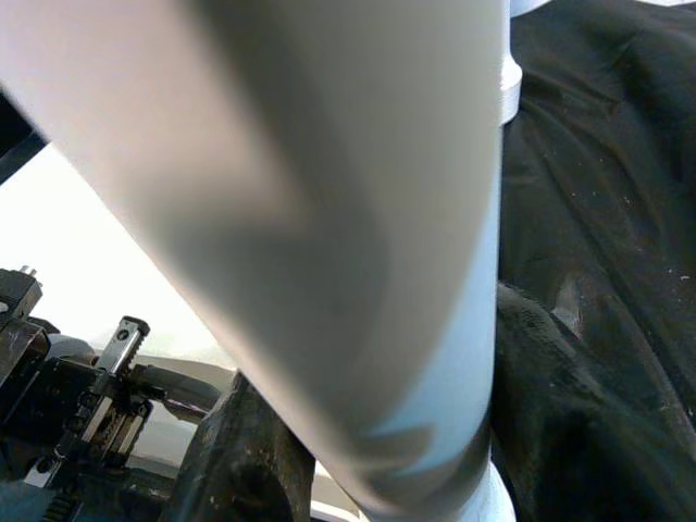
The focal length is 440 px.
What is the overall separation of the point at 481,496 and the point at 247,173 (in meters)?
0.071

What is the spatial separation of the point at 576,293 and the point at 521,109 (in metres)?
0.171

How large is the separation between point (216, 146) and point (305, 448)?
46mm

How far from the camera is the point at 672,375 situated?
0.219 meters

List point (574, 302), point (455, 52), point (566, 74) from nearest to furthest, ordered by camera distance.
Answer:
1. point (455, 52)
2. point (574, 302)
3. point (566, 74)

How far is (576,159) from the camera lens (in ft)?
0.997

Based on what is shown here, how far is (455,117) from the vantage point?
0.151 ft

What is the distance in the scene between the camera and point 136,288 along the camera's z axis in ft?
0.951

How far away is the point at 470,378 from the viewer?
6.0 cm

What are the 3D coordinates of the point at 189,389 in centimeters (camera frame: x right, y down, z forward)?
(-7.3, 6.1, 20.3)

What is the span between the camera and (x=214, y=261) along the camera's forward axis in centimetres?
5.1

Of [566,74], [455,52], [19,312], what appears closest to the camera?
[455,52]

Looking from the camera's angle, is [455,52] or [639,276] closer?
[455,52]

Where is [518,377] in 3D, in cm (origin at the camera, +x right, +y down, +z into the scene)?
(2.4, 1.7, 6.2)

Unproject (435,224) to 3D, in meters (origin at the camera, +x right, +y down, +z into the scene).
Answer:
(0.010, -0.004, 0.052)

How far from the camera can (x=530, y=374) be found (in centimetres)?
6.0

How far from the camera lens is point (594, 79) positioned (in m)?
0.355

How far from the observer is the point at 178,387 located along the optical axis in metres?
0.202

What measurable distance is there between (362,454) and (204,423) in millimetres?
23

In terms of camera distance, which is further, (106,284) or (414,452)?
(106,284)

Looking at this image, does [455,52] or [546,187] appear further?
[546,187]

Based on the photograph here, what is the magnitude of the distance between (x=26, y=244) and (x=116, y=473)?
239mm

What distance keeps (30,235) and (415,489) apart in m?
0.384
